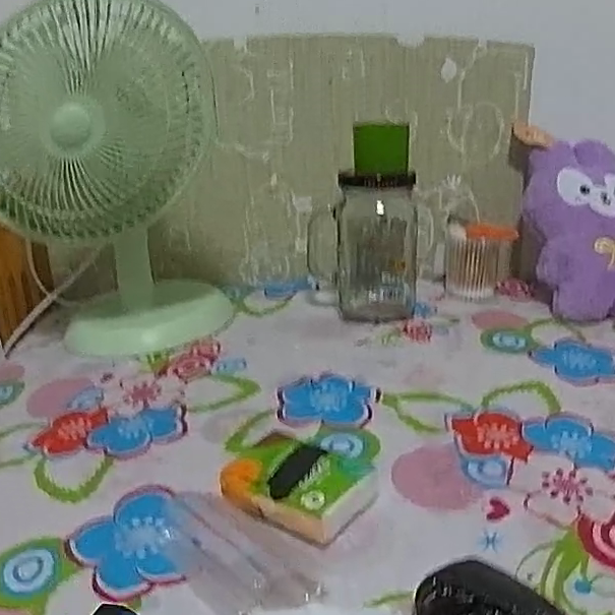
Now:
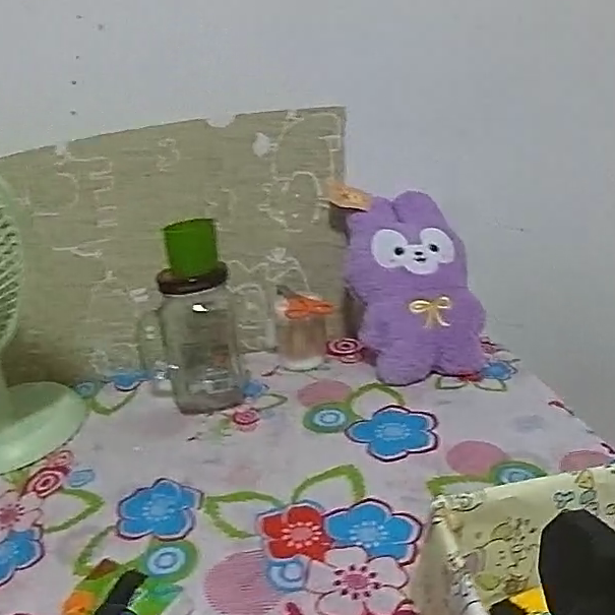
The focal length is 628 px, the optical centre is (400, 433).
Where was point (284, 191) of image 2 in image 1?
[466, 120]
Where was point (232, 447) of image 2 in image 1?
[406, 354]
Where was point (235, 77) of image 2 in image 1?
[428, 0]
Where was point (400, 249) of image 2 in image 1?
[585, 188]
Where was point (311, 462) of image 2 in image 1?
[497, 375]
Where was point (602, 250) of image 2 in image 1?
out of view
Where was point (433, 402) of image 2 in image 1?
[614, 341]
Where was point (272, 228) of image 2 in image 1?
[451, 155]
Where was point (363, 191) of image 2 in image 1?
[545, 132]
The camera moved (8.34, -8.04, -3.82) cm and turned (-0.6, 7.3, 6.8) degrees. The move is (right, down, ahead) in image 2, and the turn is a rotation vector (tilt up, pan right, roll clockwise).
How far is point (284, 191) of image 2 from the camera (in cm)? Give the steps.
Match in image 1: (466, 120)
Lens distortion: too large to triangulate
Depth ~ 66.5 cm
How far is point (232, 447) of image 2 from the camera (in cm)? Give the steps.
Match in image 1: (406, 354)
Lens distortion: small
Corrected for the turn = (406, 354) rotated by (0.6, -7.3, -6.8) degrees = (316, 351)
Shift in y = 351 - 447 = -96 px
Pixels from centre = 351 - 433 = -82 px
Depth = (focal length * move down - pixels from centre * move ahead) / shift = (628 * (-8.04) - (-82) * (-3.82)) / (-96) = (-5049.12 - 313.24) / (-96) = -5362.36 / (-96) = 55.9 cm
